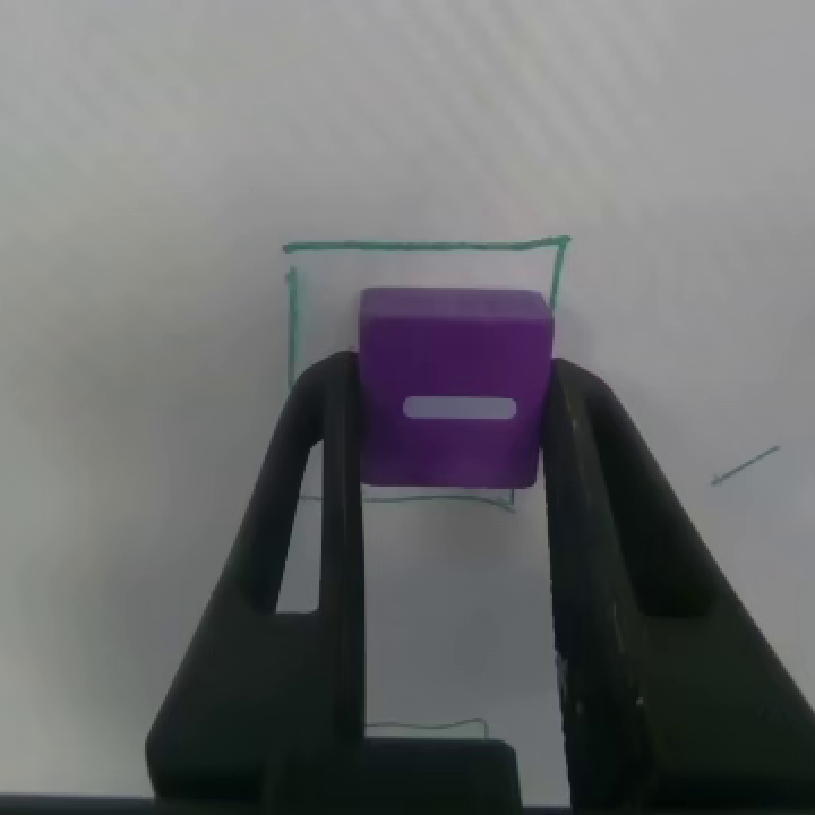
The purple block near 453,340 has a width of 29 millimeters.
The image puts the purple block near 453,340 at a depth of 114 millimeters.
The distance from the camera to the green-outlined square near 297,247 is 119 millimeters.
